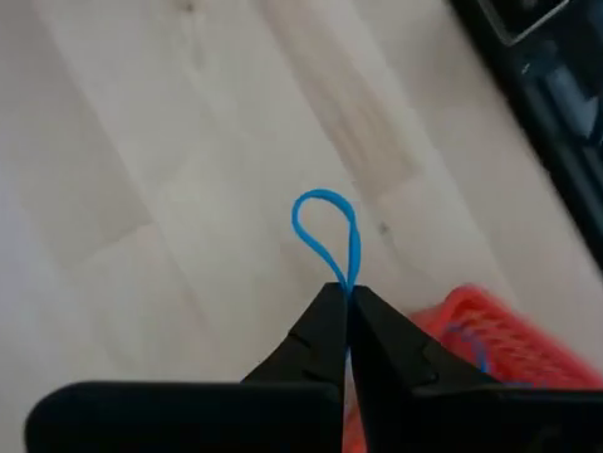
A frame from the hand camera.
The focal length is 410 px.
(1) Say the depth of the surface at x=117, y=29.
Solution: 20.2 centimeters.
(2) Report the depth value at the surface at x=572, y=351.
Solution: 21.8 centimeters.
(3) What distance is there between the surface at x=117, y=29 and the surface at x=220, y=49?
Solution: 5.1 centimeters.
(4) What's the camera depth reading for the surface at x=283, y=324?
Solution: 20.0 centimeters.
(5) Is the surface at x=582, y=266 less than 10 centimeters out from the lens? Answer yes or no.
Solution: No.
